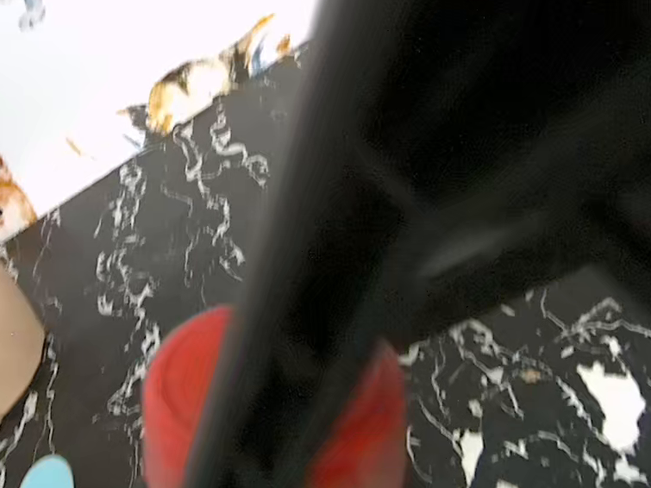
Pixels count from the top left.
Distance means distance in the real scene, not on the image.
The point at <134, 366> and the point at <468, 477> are 24.8 centimetres apart.
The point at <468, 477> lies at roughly 31.7 centimetres from the camera.
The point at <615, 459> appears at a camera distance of 29.9 centimetres.
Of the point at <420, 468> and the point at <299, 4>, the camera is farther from the point at <299, 4>.
